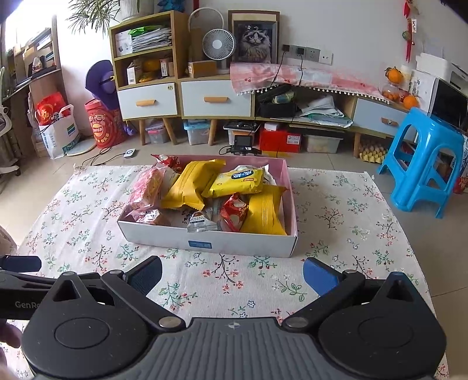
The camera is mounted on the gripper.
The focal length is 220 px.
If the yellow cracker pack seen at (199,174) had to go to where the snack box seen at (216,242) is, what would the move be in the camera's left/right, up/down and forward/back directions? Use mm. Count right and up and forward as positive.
(30, -93, -39)
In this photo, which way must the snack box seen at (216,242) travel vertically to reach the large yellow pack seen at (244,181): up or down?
up
